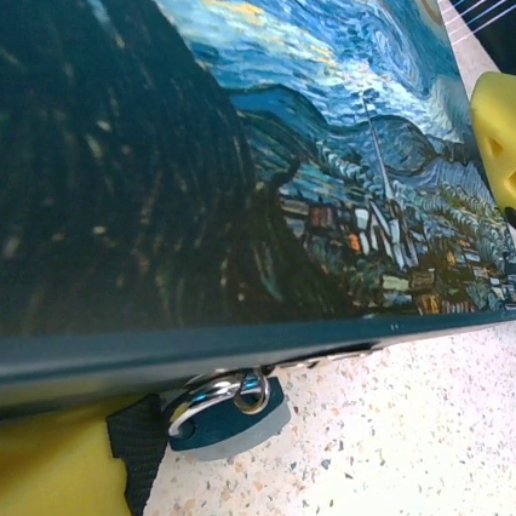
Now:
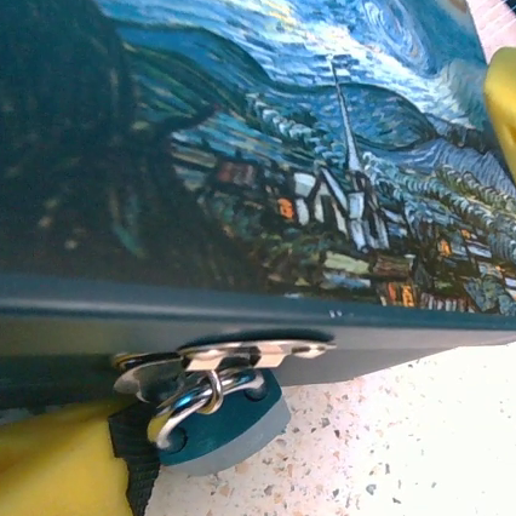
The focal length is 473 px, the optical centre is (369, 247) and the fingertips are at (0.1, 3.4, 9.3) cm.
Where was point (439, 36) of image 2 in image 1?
[426, 55]
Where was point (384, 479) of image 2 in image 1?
[338, 455]
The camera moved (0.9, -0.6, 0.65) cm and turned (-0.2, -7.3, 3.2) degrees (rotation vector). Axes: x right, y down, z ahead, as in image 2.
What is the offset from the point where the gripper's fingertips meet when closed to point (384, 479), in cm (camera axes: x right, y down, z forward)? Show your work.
Match in image 1: (338, 455)
Lens distortion: small
Without the rotation = (338, 455) rotated by (0.2, 7.3, -3.2) degrees = (410, 453)
Shift in x = 410 - 384 = 26 px
Pixels from centre = 410 - 369 = 41 px
Depth = (focal length * move right - pixels from centre * move ahead) / shift = (473 * 0.9 - 41 * 0.65) / 26 = (425.7 - 26.65) / 26 = 399.05 / 26 = 15.3 cm
Right of the camera = (x - centre x) * depth / focal length = (384 - 369) * 15.3 / 473 = 0.5 cm
Down from the camera = (y - centre y) * depth / focal length = (479 - 247) * 15.3 / 473 = 7.5 cm
From the fingertips = (right, down, depth) - fingertips = (0.5, 7.5, 15.3) - (0.1, 3.4, 9.3) = (0.4, 4.1, 6.0) cm
Between the fingers? no
